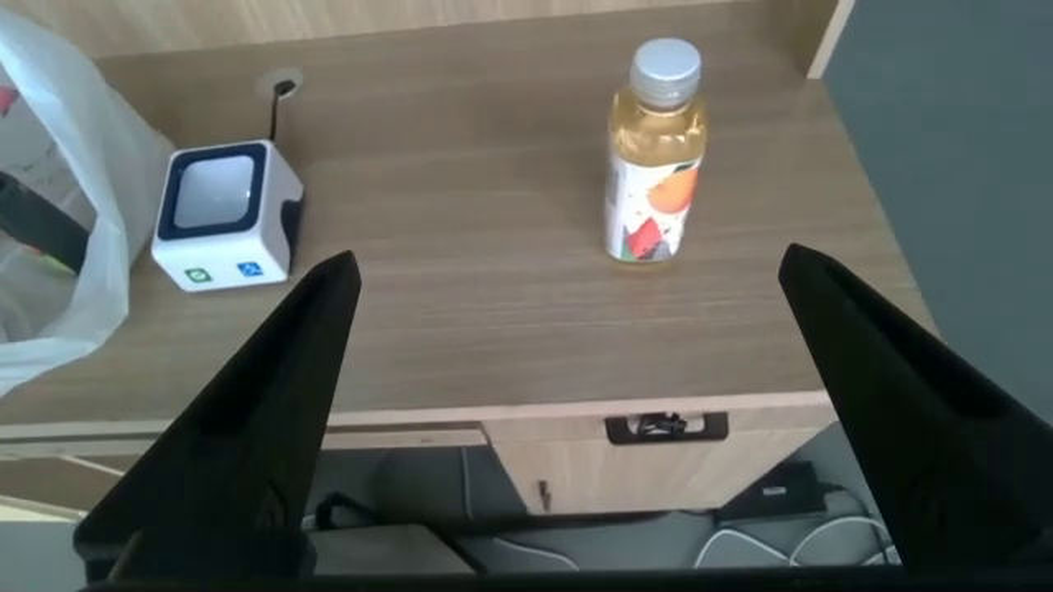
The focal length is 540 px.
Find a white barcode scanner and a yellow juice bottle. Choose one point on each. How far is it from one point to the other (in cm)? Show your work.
White barcode scanner: at (227, 214), depth ~ 44.4 cm
Yellow juice bottle: at (655, 158), depth ~ 33.5 cm
Difference in the image plane ~ 32.7 cm
Depth difference = 44.4 - 33.5 = 10.9 cm
Total distance = sqrt(difference in the image plane**2 + depth difference**2) = sqrt(32.7**2 + 10.9**2) = 34.5 cm
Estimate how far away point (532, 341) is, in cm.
42.6
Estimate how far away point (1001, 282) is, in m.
1.211
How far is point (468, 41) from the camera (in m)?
0.635
